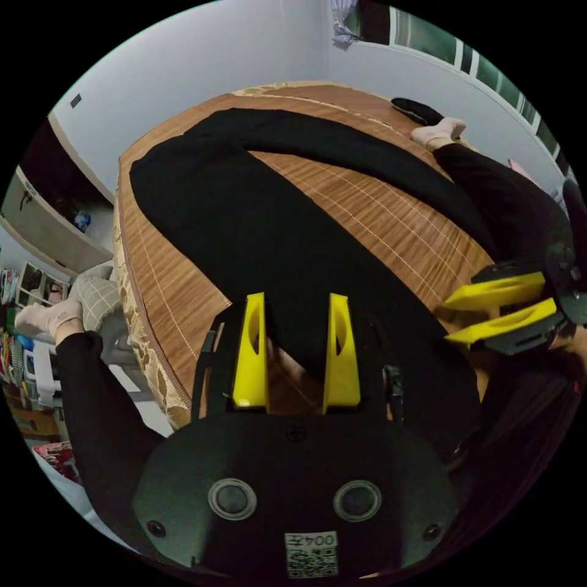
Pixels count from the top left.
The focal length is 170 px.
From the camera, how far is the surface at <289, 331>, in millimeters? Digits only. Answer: 189
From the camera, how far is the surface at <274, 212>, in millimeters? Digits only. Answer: 236
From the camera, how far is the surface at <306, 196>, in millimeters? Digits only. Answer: 253
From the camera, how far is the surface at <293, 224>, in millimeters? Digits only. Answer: 230
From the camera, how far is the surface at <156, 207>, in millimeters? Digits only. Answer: 256
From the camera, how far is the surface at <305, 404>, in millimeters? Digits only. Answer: 169
